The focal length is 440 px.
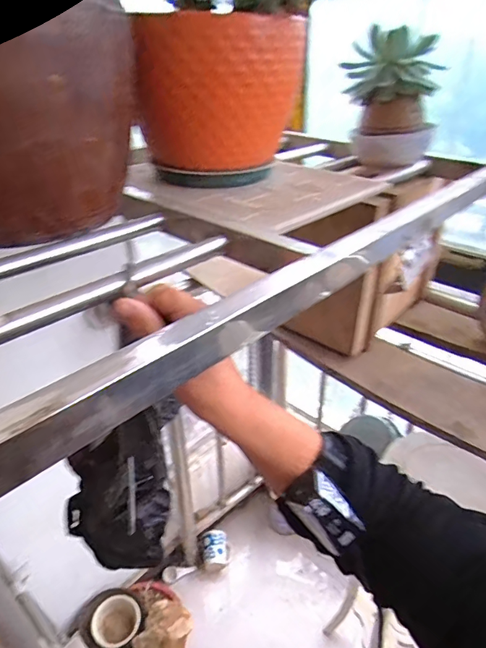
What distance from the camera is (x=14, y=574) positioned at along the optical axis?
0.91 m

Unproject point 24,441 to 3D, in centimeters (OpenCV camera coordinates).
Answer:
(-10.4, 5.6, 20.9)

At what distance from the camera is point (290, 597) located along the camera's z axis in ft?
4.47

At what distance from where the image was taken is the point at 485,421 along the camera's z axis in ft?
2.09

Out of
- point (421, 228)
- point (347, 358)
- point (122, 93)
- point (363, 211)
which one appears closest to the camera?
point (122, 93)

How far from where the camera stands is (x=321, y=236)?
0.69m

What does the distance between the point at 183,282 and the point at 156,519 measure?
0.62 meters

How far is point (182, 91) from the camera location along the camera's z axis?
1.480 feet

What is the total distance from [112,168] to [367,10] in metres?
0.88

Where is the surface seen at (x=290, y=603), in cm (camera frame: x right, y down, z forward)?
(14.8, 86.1, 134.8)

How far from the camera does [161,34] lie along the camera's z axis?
1.447 feet

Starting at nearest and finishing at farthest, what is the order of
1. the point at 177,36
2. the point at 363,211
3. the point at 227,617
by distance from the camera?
the point at 177,36 < the point at 363,211 < the point at 227,617

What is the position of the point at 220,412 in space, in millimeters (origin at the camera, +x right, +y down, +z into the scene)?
(-18, 71, 349)

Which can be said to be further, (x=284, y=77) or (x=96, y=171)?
(x=284, y=77)

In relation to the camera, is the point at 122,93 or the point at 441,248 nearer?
the point at 122,93

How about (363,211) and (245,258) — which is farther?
(363,211)

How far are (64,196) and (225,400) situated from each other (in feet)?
0.75

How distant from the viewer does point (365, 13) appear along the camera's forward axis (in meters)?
0.98

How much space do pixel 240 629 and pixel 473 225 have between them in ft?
4.26

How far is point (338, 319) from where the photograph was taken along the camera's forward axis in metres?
0.75

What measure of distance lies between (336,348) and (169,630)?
849 millimetres

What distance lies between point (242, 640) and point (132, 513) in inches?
48.17

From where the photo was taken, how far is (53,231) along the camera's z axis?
405 millimetres
